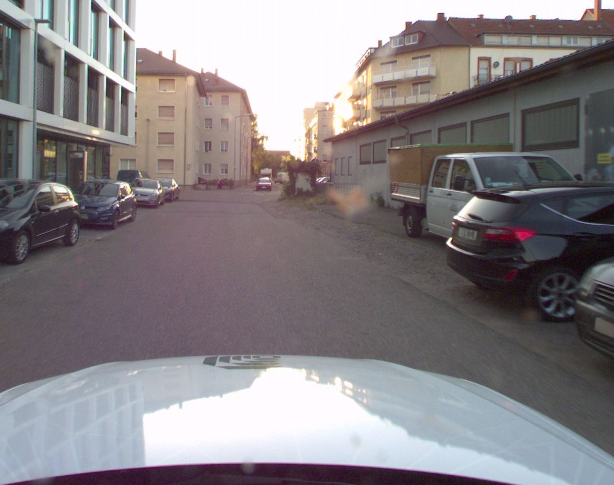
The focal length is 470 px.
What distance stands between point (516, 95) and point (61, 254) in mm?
11499

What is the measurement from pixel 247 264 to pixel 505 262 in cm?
424

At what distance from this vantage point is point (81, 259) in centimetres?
871

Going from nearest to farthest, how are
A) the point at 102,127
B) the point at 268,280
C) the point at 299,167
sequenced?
the point at 268,280 < the point at 102,127 < the point at 299,167

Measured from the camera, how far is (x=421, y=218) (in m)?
11.6

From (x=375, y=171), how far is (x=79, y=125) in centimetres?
1422

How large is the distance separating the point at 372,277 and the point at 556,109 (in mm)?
6789

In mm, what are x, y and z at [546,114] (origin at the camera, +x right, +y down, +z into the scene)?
(5420, -2988, 11664)

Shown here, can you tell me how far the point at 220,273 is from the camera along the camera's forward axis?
7573 mm

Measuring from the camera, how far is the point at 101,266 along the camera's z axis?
805 cm

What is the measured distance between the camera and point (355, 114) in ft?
203

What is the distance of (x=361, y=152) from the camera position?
25.5 metres

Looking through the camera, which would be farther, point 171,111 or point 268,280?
point 171,111

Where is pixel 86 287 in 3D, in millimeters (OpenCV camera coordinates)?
(-3170, 651, 6526)

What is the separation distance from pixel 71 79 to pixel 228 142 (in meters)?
44.3

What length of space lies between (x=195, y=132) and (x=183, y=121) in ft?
14.8

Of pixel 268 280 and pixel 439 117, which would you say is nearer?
pixel 268 280

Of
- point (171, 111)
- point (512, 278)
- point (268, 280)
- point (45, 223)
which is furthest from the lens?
point (171, 111)

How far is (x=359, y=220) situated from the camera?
633 inches

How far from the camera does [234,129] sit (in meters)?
63.3

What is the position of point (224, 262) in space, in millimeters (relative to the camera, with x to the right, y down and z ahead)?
(-1541, 357, 8572)

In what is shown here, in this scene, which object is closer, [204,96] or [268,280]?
[268,280]

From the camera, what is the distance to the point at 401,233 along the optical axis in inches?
488
